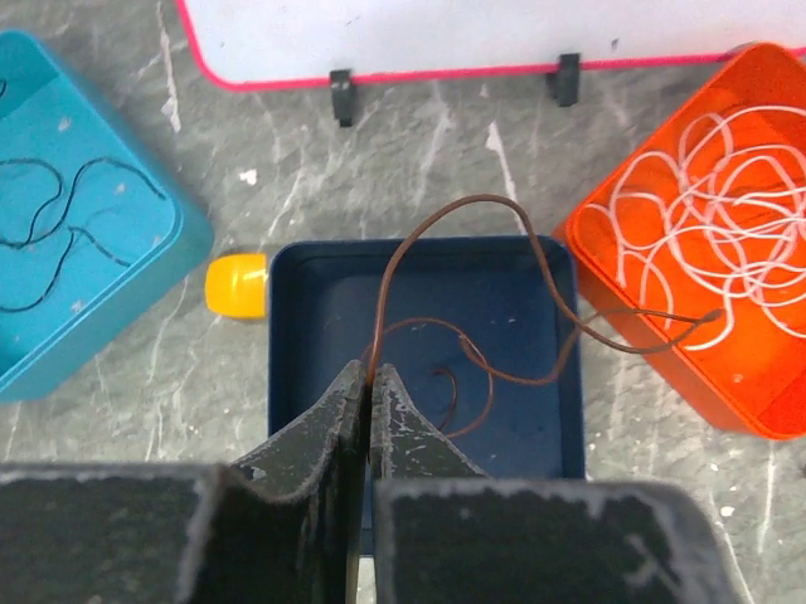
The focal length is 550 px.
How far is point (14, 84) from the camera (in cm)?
38.3
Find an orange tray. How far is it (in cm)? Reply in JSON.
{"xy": [768, 380], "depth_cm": 36.1}
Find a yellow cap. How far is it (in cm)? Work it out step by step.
Pixel: (234, 282)
Edges: (235, 254), (235, 317)
Apparent size = 317 - 254 = 63 px
Physical size ~ 4.2 cm
Depth = focal length * physical size / apparent size = 550 * 4.2 / 63 = 36.7 cm
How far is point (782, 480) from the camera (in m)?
0.356
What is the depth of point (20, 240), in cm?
38.9
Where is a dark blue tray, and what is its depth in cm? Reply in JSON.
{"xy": [469, 282], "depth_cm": 37.6}
